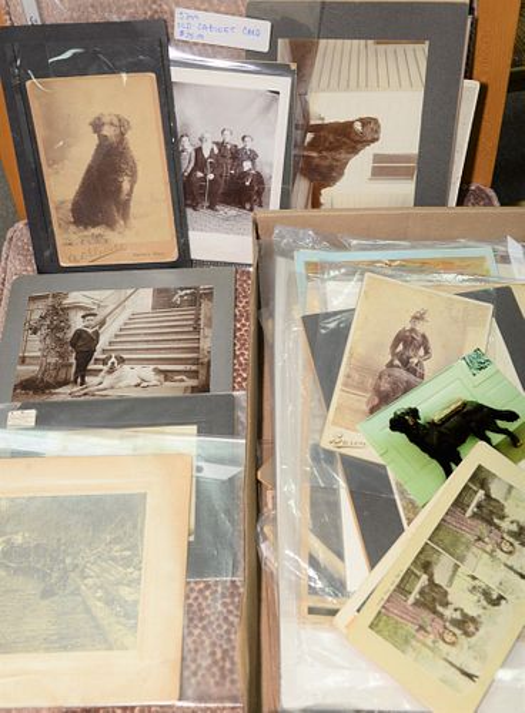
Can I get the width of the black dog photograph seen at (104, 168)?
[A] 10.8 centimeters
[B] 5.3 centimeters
[A]
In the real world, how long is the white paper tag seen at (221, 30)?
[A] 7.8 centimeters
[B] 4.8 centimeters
[A]
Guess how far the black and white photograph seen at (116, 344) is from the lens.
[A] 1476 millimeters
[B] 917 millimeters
[B]
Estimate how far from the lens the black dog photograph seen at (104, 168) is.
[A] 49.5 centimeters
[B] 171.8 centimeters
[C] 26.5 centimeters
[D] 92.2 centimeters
[D]
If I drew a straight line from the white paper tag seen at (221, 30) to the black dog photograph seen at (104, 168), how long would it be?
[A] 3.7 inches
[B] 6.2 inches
[B]
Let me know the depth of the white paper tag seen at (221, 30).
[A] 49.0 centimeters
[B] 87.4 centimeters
[B]
